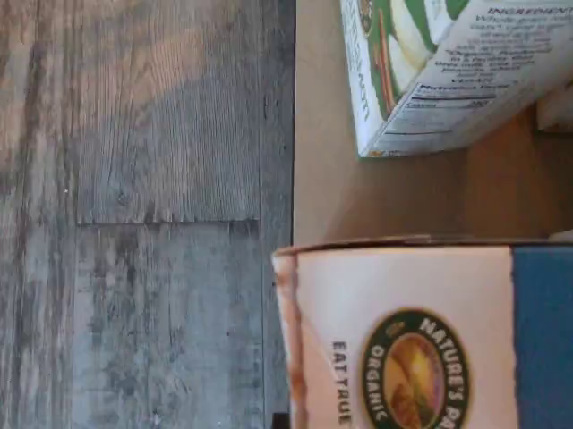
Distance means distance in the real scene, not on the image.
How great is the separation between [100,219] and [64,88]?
4.03 inches

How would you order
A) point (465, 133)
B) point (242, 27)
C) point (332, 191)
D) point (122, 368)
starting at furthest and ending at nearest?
point (242, 27), point (122, 368), point (332, 191), point (465, 133)

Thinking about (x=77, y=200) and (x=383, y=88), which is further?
(x=77, y=200)

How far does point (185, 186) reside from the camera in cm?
39.3

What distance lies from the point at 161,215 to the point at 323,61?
0.16 m

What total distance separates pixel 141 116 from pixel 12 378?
206mm

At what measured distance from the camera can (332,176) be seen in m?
0.31

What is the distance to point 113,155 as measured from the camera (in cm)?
39.6

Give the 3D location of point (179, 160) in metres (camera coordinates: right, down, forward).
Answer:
(-0.084, -0.047, 0.396)

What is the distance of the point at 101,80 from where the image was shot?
0.40 metres

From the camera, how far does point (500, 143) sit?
0.31 m

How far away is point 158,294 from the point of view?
38.4cm

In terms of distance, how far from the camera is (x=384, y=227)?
1.013ft

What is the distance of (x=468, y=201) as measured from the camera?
0.31 metres

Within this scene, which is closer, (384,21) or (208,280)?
(384,21)

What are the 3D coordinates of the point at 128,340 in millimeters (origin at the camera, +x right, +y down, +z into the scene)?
(-116, 82, 381)

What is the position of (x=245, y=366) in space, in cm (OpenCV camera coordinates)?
(-3.4, 10.0, 37.8)

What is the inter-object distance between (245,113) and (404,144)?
15.7 centimetres

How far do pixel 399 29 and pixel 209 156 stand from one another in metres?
0.23

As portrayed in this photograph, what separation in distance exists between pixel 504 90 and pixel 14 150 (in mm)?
345

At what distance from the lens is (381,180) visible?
1.022 ft

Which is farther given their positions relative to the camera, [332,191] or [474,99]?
[332,191]

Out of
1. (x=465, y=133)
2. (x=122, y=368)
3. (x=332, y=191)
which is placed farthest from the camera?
(x=122, y=368)
